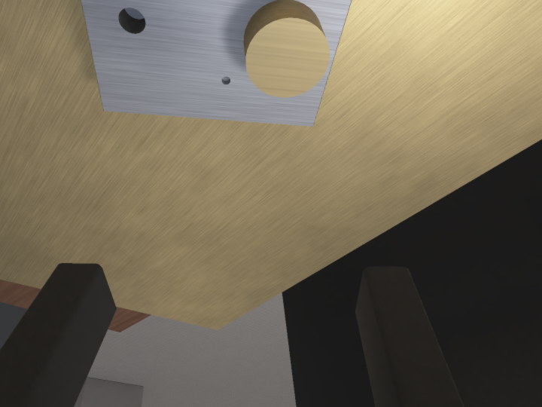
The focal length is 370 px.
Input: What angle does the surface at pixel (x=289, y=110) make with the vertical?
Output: 90°.
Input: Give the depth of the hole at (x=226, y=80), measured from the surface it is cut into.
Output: 3 millimeters.
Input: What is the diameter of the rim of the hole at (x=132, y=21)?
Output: 10 millimeters.
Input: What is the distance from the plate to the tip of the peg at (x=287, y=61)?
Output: 16 millimeters.
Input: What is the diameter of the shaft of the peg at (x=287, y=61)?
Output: 34 millimeters.
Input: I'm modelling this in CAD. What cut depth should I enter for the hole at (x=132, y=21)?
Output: 13 millimeters.
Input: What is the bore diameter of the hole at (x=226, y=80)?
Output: 4 millimeters.
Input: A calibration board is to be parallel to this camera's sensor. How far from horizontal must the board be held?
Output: 50°.
